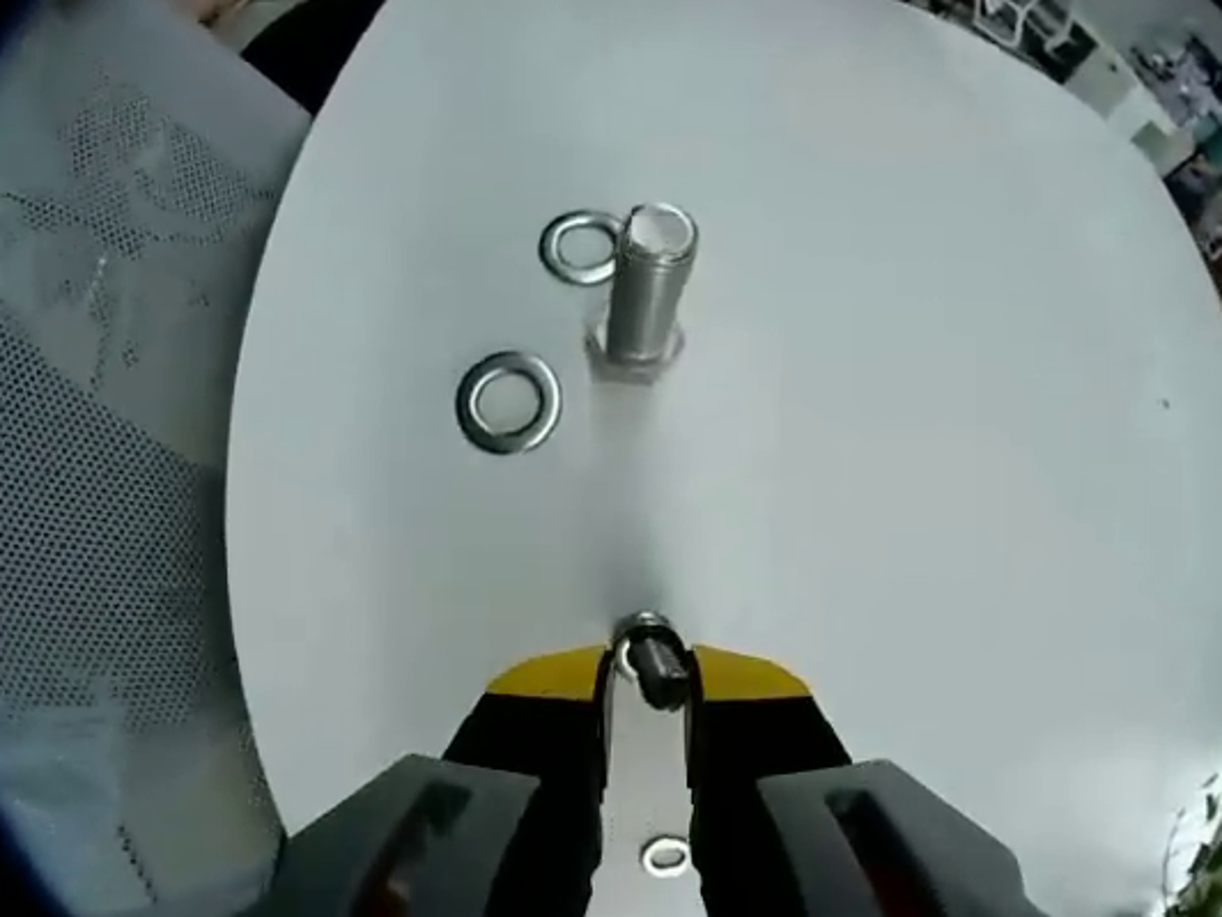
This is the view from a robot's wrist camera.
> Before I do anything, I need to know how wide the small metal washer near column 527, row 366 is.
Probably around 3.7 centimetres.
